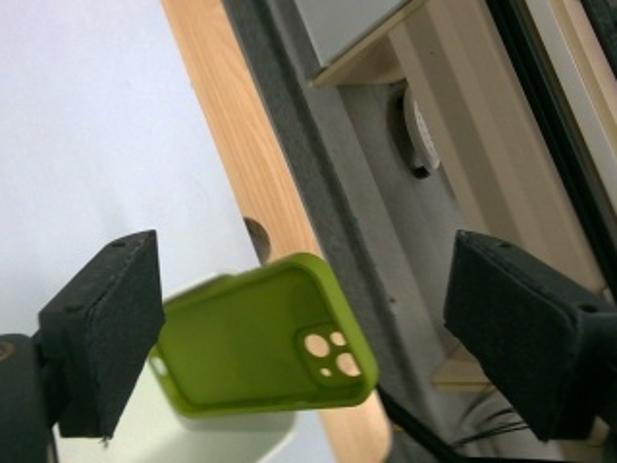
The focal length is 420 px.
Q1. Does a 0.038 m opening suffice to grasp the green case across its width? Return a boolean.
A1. false

